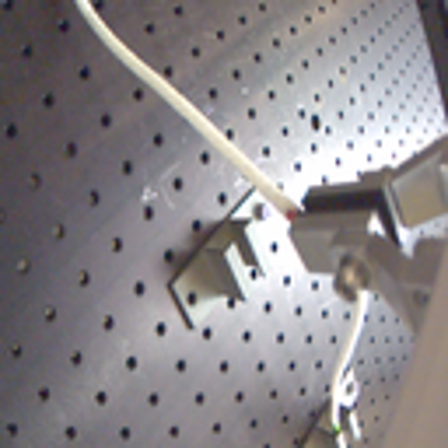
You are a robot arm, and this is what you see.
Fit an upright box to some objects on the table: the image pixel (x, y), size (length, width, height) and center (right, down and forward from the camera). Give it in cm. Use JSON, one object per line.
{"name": "metal bracket", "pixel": [232, 257], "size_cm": [10.0, 4.5, 2.9], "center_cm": [1.5, 1.7, 24.6]}

